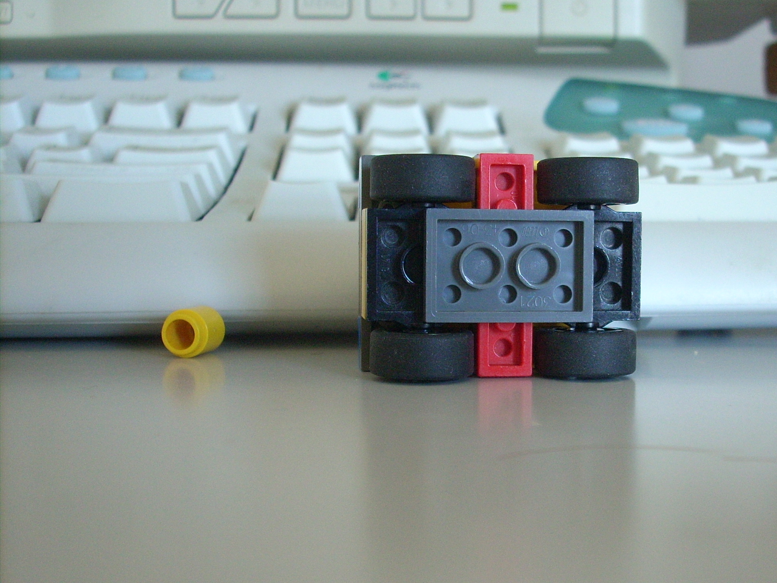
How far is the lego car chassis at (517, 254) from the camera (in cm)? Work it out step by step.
Opposite edges: (360, 267), (641, 267)
Actual size ≈ 4.2 cm
Size in the image = 641 - 360 = 281 px
Focal length ≈ 1340 px
Distance = focal length × actual size / size in the image = 1340 × 4.2 / 281 = 20.0 cm
